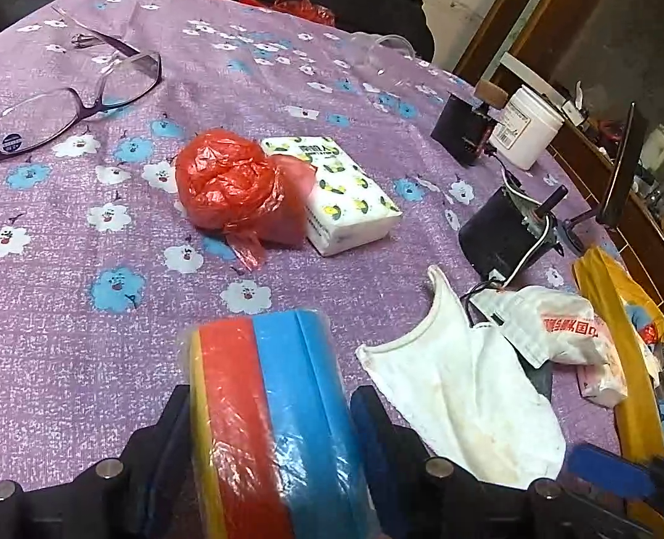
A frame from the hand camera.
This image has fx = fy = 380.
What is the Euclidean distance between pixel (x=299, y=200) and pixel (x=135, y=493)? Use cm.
14.2cm

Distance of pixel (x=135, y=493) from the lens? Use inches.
2.4in

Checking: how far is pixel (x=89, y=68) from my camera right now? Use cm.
21.9cm

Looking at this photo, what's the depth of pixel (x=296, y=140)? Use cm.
21.2cm

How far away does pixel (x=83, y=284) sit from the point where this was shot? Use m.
0.124m

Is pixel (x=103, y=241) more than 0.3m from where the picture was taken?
No

